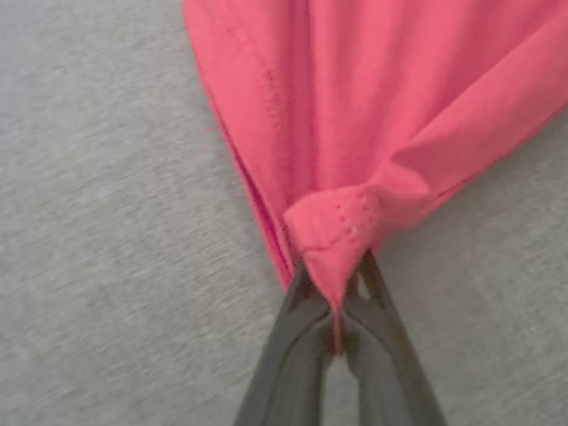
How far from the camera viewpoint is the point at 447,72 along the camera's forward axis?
0.134m

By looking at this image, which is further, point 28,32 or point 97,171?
point 28,32

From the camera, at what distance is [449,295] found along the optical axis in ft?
0.386

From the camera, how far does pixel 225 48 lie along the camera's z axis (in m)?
0.142

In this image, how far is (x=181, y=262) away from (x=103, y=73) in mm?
82

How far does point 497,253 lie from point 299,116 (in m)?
0.074

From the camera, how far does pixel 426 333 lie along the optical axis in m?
0.114

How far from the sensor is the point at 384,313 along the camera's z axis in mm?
78

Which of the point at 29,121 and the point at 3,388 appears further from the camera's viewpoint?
the point at 29,121

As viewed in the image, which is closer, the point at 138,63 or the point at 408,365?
the point at 408,365

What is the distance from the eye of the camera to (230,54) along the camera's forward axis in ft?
0.461

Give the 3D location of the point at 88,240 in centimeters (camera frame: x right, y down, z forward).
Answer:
(-5.7, 0.8, 13.1)

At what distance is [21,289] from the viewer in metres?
0.127

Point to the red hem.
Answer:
[336,225]

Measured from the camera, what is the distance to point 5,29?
0.586ft

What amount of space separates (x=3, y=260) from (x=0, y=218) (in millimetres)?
14

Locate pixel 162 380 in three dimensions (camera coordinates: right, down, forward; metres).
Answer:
(-0.031, 0.044, 0.114)

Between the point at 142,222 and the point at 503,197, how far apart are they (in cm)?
11.2
